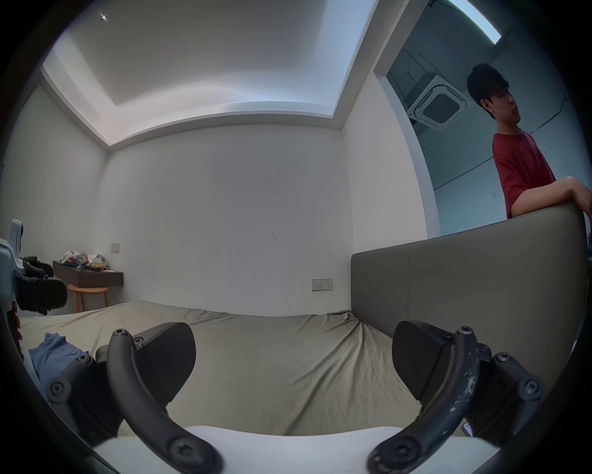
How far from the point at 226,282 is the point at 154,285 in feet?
2.48

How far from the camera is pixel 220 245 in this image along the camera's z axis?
136.9 centimetres

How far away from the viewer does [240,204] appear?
1443 millimetres

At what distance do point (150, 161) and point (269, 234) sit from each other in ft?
5.52

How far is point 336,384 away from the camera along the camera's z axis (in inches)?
17.46

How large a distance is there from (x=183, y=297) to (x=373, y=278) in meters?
1.50

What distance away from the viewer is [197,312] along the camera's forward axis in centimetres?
118.3

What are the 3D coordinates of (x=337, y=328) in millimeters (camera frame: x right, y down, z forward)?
(267, 584, 1009)

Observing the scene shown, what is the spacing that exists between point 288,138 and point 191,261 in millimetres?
1493

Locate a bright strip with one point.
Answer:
[480,19]

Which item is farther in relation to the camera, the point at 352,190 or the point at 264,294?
the point at 352,190

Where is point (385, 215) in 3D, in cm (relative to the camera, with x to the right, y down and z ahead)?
(56.2, -13.7, 100.0)

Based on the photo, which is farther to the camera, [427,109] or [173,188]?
[427,109]

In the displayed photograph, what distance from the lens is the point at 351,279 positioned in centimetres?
137.0

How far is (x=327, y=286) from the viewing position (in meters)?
1.40

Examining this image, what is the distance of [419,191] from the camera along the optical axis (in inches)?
27.23

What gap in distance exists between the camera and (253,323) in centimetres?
111.3

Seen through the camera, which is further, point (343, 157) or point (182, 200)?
point (343, 157)
